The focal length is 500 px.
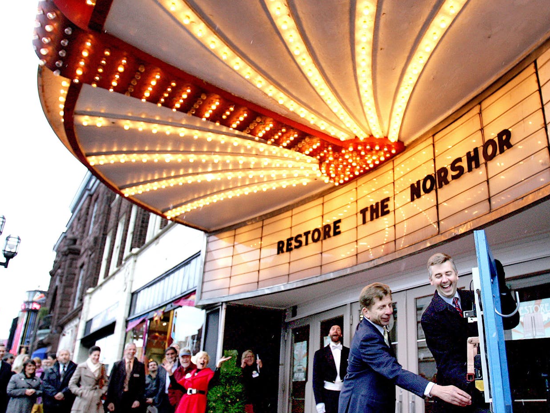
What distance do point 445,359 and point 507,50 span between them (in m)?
3.74

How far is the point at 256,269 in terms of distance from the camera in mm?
10373

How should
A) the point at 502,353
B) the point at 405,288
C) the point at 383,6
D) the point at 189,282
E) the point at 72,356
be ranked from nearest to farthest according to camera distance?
the point at 502,353, the point at 383,6, the point at 405,288, the point at 189,282, the point at 72,356

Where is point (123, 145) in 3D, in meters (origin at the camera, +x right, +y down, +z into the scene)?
(-2.40, -0.97, 7.93)

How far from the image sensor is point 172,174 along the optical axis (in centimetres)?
911

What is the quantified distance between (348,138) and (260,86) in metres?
1.80

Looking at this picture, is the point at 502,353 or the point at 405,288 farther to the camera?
the point at 405,288

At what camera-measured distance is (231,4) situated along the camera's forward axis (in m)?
5.00

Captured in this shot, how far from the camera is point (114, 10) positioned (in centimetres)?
510

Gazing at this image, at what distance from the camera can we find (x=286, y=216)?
10162 mm

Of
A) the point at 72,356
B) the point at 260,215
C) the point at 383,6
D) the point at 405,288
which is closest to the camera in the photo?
the point at 383,6

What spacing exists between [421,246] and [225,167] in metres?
3.76

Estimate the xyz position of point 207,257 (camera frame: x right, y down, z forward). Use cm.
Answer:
(-158, 119, 1164)

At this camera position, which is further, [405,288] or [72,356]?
[72,356]

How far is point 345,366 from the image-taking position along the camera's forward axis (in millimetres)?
7144

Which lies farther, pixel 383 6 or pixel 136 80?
pixel 136 80

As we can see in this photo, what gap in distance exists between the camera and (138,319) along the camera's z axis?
56.5 ft

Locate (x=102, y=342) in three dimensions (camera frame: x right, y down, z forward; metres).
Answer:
(-7.59, 5.96, 22.02)

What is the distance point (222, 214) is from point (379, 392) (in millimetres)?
7859

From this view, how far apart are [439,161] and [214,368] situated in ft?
21.3

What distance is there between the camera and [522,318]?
5.77 metres

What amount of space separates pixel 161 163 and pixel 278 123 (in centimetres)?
261

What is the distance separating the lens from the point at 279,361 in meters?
10.5
